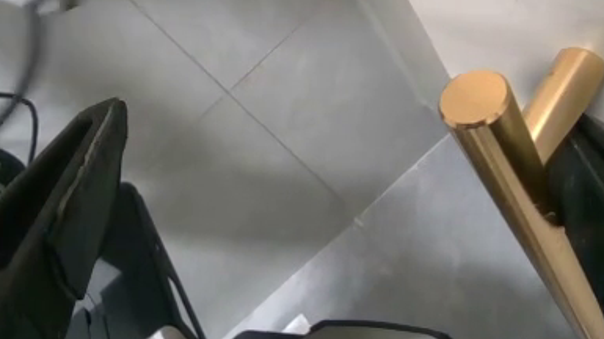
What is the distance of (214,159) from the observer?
27.71 inches

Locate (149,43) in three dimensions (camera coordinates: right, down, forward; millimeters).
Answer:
(-169, -140, 556)

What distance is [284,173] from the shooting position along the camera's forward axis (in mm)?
776

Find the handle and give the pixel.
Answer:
[529,193]

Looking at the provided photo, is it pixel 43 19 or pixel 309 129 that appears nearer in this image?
pixel 43 19

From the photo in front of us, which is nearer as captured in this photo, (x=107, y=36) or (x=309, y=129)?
(x=107, y=36)

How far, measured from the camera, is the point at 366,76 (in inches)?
27.24

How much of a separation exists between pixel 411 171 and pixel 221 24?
1.456ft

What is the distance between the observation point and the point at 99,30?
0.522 meters

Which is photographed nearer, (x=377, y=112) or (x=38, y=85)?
(x=38, y=85)

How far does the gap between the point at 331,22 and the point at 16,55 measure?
34.8 cm

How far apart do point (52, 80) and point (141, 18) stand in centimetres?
11.9

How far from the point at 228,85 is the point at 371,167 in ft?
0.991

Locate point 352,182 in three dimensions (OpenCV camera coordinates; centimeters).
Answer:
(8.1, 2.1, 84.2)

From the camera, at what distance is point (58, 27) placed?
0.503m

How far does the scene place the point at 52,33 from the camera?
0.506 meters

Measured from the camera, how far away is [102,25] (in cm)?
52.0

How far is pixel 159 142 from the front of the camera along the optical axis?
2.140ft
